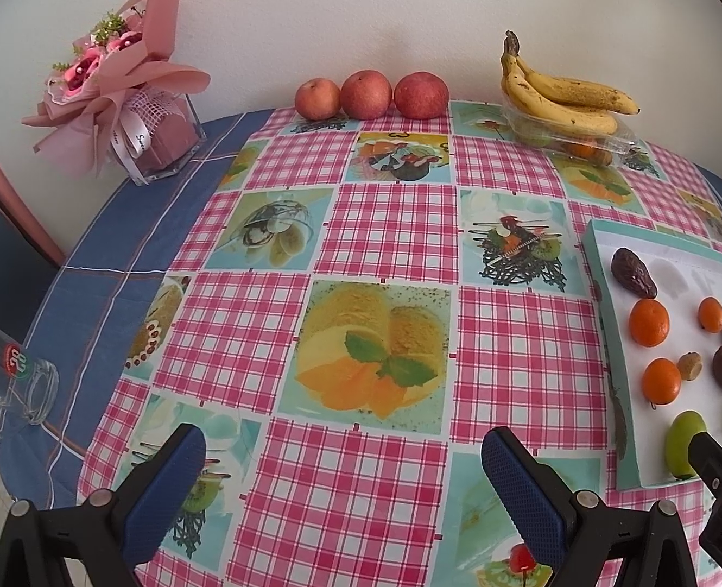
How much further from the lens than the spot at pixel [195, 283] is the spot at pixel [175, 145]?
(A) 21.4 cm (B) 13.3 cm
B
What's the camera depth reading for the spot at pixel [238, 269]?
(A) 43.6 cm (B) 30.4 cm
B
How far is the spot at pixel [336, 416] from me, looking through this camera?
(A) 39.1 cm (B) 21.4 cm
B
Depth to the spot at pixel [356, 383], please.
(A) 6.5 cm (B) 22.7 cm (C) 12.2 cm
B
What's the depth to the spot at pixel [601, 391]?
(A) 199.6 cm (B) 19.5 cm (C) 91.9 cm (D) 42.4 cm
B
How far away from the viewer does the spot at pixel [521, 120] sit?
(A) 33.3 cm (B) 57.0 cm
A
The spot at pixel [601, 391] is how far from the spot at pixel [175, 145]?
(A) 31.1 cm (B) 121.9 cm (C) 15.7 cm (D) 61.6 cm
D
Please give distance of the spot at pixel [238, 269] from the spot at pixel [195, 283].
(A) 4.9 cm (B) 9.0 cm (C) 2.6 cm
A
